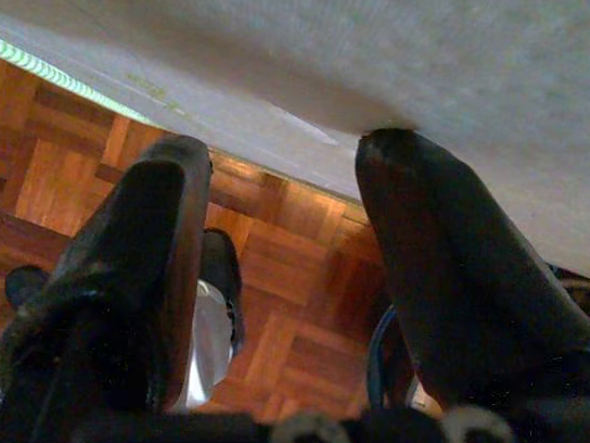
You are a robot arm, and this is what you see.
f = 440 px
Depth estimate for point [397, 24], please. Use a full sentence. Relative to the camera, point [397, 24] sits at a depth of 5.6 centimetres.
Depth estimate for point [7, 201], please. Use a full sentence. Relative to the camera, point [7, 201] sits at a depth of 66.6 centimetres.
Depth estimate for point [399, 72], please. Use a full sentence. Relative to the camera, point [399, 72] sits at a depth of 6.5 centimetres.
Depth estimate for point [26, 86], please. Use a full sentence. Relative to the camera, point [26, 86] sits at a depth of 65.7 centimetres.
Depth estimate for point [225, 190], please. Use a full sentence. Relative to the camera, point [225, 190] sits at a depth of 67.4 centimetres.
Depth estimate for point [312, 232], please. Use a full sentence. Relative to the camera, point [312, 232] sits at a depth of 68.5 centimetres.
